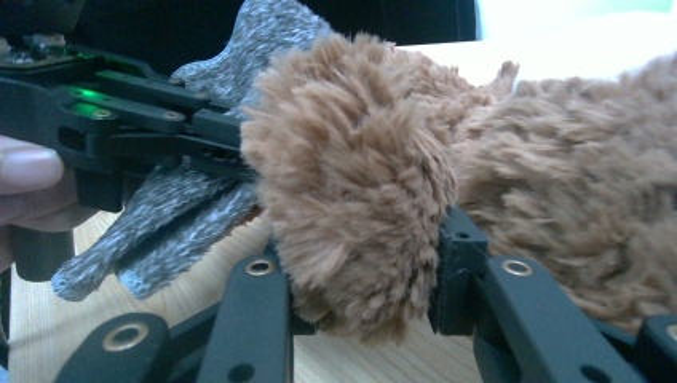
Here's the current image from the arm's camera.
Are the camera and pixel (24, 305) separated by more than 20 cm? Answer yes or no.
yes
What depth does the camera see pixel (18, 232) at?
15.3 cm
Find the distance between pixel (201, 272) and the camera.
26.1 cm
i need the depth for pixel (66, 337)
24.8 cm
